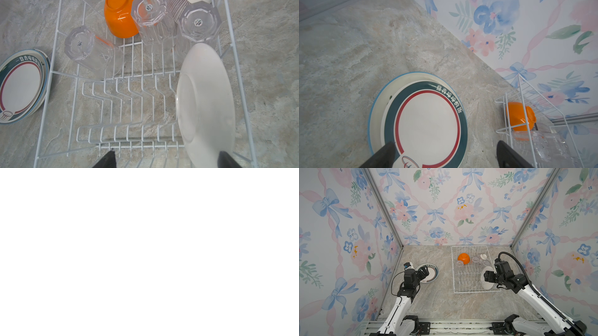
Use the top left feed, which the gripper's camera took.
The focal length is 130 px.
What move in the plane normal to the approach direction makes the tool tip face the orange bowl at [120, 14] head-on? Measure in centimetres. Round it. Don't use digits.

ten centimetres left, then nine centimetres up

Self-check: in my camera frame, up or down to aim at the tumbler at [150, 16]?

up

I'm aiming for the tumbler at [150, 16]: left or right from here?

left

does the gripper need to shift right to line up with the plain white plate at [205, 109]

yes

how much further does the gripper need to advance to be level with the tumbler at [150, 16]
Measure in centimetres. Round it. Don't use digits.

nineteen centimetres

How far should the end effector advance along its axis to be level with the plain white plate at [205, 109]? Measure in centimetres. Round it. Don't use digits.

six centimetres

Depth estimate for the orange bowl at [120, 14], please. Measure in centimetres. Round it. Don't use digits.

twenty-nine centimetres

